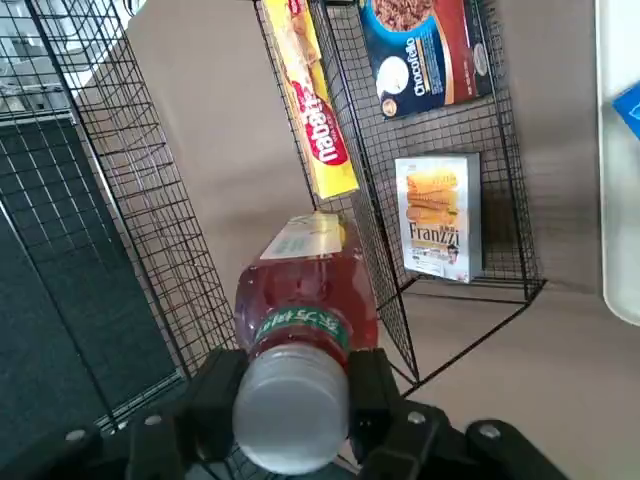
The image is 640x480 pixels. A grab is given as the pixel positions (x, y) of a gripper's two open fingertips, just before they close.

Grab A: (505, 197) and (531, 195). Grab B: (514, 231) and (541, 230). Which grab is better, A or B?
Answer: B

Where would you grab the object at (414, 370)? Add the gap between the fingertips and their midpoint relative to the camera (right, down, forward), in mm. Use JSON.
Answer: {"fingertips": [[507, 230], [550, 246]], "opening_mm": 49, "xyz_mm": [240, -7, 449]}

